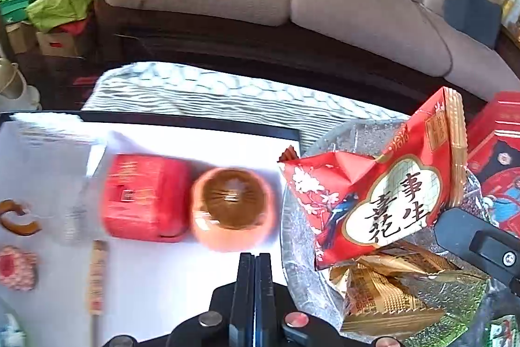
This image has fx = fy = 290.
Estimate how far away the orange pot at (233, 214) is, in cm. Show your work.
Physical size ≈ 7.8 cm
Edge pixels: (233, 168), (233, 251)
Size in the image = 251 - 168 = 83 px
Distance from the camera = focal length · physical size / size in the image = 290 · 7.8 / 83 = 27.3 cm
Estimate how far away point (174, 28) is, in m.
0.781
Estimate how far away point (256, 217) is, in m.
0.263
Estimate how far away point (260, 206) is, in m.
0.267
